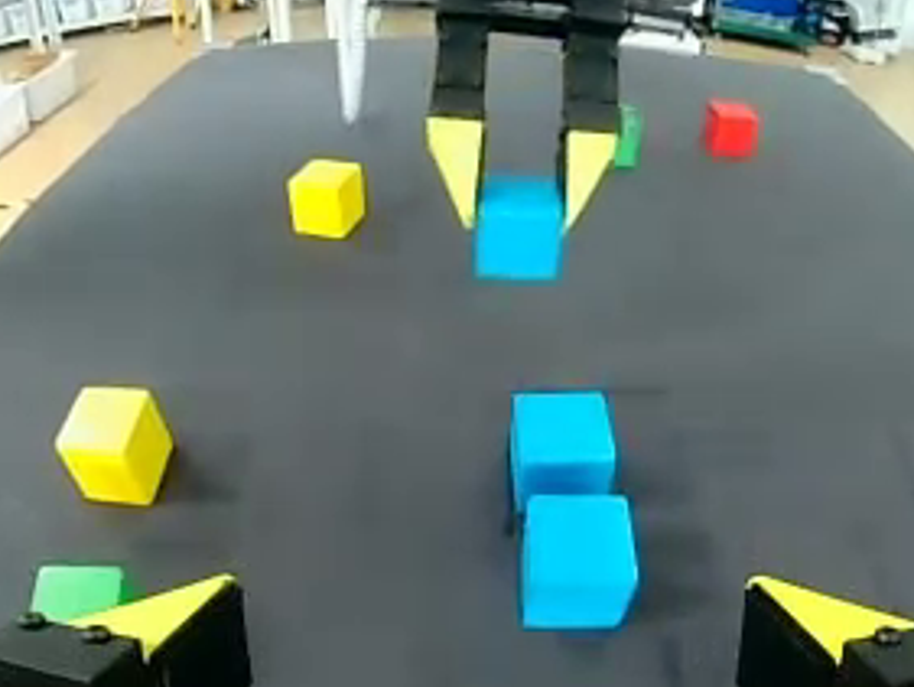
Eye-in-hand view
(1) If the photo were read like a map with north at the top, which of the yellow cube seen at x=112, y=444 or the small blue cube seen at x=580, y=574 would be further south?
[1] the yellow cube
[2] the small blue cube
Solution: [2]
(2) If you're looking at the yellow cube seen at x=112, y=444 in the image and want to look at the red cube seen at x=733, y=125 next, which way do you shift your gaze, left or right?
[1] right
[2] left
Solution: [1]
(3) Does a tool sliding straight from the yellow cube seen at x=112, y=444 to the red cube seen at x=733, y=125 move toward the image's right edge?
[1] yes
[2] no
Solution: [1]
(4) Sorting by position in the frame with the highest in the image listed first, which of the yellow cube seen at x=112, y=444 or the small blue cube seen at x=580, y=574 comes first?
[1] the small blue cube
[2] the yellow cube
Solution: [2]
